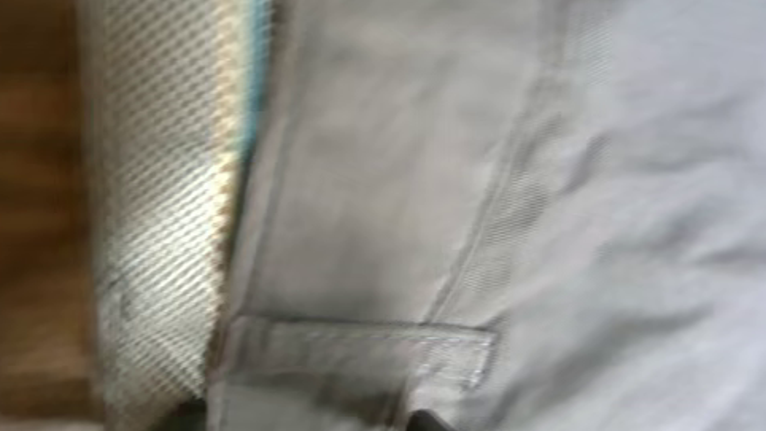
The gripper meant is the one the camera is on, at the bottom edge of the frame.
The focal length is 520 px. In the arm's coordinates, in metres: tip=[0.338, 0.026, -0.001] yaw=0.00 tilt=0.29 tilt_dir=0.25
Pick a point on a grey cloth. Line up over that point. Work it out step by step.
Grey cloth: at (534, 175)
Spot straight below the gripper: (294, 407)
Error right in the picture ≈ 0.049 m
Error up in the picture ≈ 0.042 m
Picture right, in the arm's axes = (cos(yaw), sin(yaw)) = (cos(0.00), sin(0.00)) = (1.000, 0.000)
Picture up, in the arm's axes = (-sin(yaw), cos(yaw)) = (0.000, 1.000)
Move = error right · picture right + error up · picture up = 0.049 · (1.000, 0.000) + 0.042 · (0.000, 1.000) = (0.049, 0.042) m
Target = tip + move = (0.338, 0.026) + (0.049, 0.042) = (0.387, 0.068) m
Length of the move = √(0.049² + 0.042²) = 0.065 m
Lined up already (within 0.02 m)? 0.065 ≥ 0.02, so no
